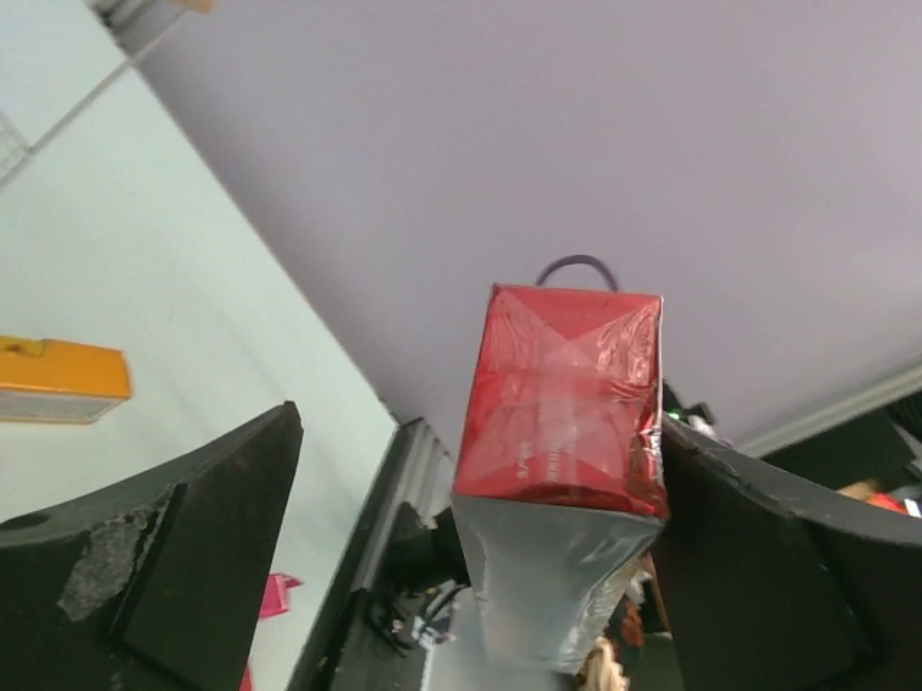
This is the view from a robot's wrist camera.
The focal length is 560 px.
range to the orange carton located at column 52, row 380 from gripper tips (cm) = 34
